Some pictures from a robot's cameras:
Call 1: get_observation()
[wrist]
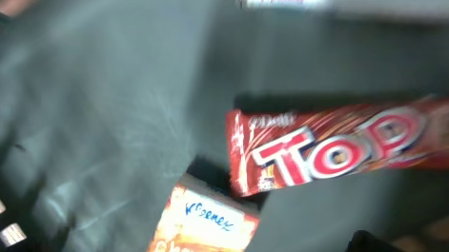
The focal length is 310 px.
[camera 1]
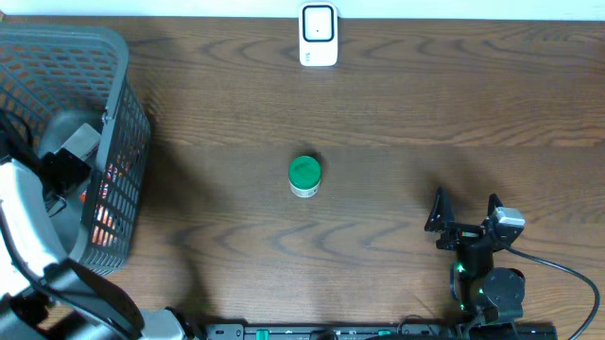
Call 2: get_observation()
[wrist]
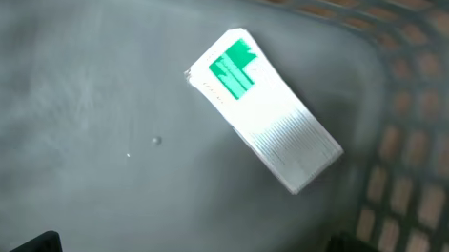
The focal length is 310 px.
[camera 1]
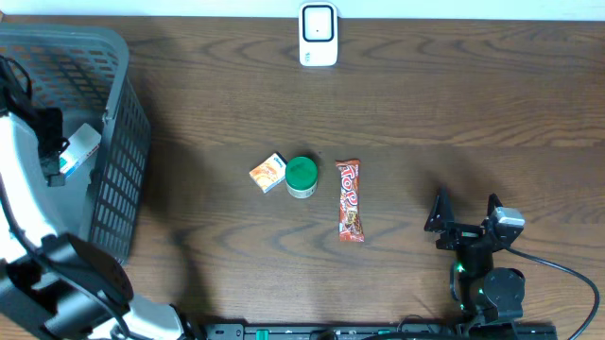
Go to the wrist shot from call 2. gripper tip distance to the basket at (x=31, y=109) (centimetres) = 18
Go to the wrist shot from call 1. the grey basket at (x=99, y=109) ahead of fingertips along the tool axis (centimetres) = 12
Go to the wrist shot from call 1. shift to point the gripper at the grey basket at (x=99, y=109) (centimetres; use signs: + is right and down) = -6, +0
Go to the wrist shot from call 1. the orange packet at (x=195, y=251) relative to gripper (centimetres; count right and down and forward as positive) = +0, +7, +6
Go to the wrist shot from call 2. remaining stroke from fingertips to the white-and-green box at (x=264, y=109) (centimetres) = 14
